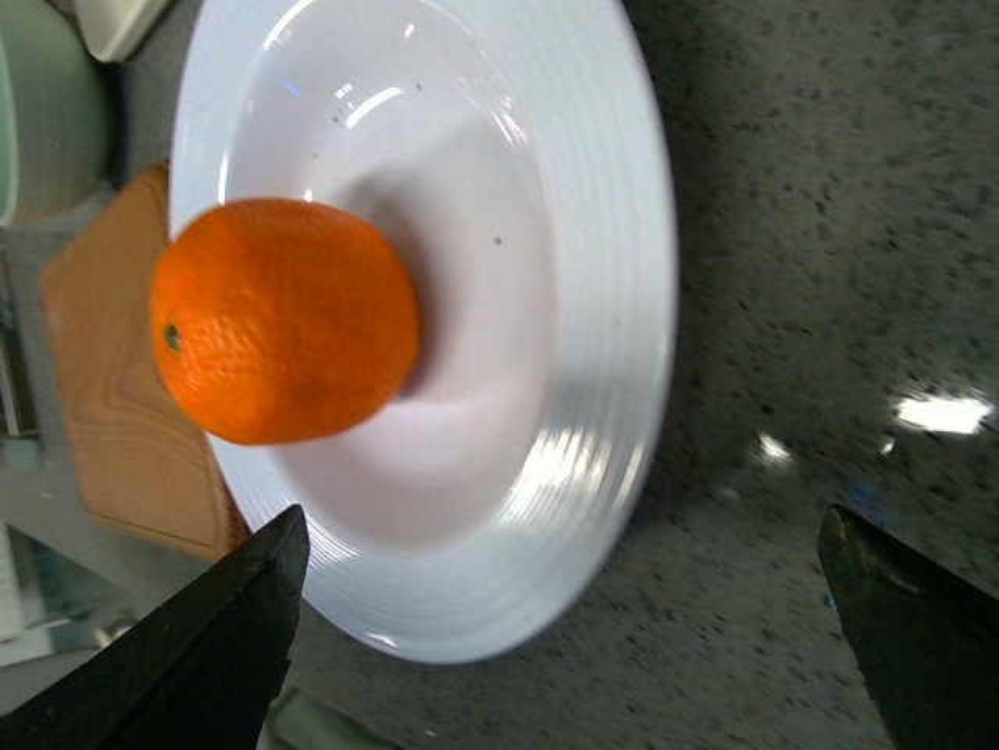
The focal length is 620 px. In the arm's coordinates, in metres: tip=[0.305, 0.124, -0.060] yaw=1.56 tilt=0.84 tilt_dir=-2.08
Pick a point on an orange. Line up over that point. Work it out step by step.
Orange: pixel (286, 319)
Going straight down, the gripper lands at: (649, 481)
Error right in the picture ≈ -0.084 m
Error up in the picture ≈ 0.028 m
Picture right, in the arm's axes = (cos(yaw), sin(yaw)) = (cos(1.56), sin(1.56)) = (0.011, 1.000)
Picture up, in the arm's axes = (-sin(yaw), cos(yaw)) = (-1.000, 0.011)
Move = error right × picture right + error up × picture up = -0.084 × (0.011, 1.000) + 0.028 × (-1.000, 0.011) = (-0.029, -0.084) m
Target = tip + move = (0.305, 0.124) + (-0.029, -0.084) = (0.276, 0.040) m
Distance to move = √((-0.029)² + (-0.084)²) = 0.089 m
Lined up already (within 0.02 m)? 0.089 ≥ 0.02, so no
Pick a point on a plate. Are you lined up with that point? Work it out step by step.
Plate: pixel (487, 128)
Going straight down, the gripper lands at: (649, 481)
Error right in the picture ≈ -0.065 m
Error up in the picture ≈ 0.078 m
Picture right, in the arm's axes = (cos(yaw), sin(yaw)) = (cos(1.56), sin(1.56)) = (0.011, 1.000)
Picture up, in the arm's axes = (-sin(yaw), cos(yaw)) = (-1.000, 0.011)
Move = error right × picture right + error up × picture up = -0.065 × (0.011, 1.000) + 0.078 × (-1.000, 0.011) = (-0.079, -0.064) m
Target = tip + move = (0.305, 0.124) + (-0.079, -0.064) = (0.226, 0.060) m
Distance to move = √((-0.079)² + (-0.064)²) = 0.102 m
Lined up (within 0.02 m)? 0.102 ≥ 0.02, so no
